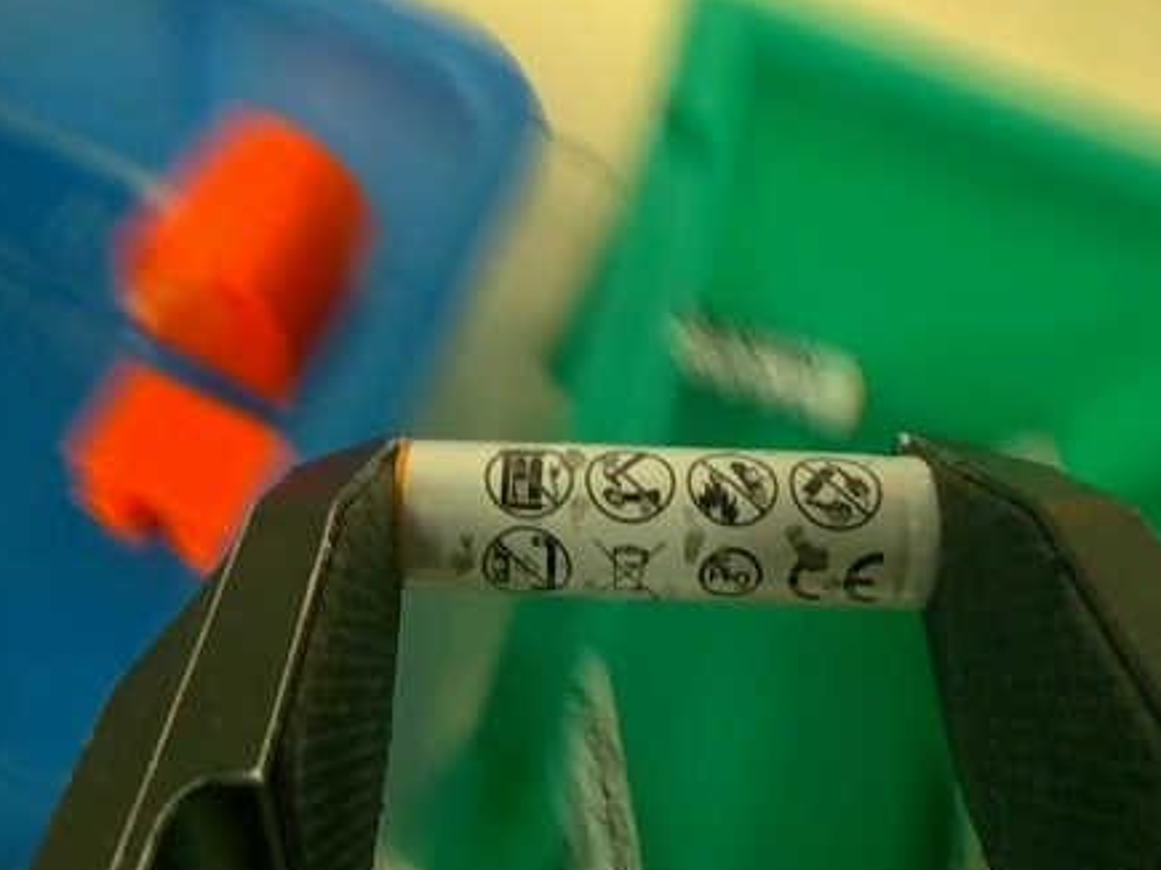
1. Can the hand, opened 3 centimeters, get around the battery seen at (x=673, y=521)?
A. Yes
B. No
A
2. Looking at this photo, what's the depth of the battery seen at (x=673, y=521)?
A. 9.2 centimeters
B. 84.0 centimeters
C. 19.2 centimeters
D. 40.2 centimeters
A
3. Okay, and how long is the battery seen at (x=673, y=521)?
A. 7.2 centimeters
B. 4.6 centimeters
B
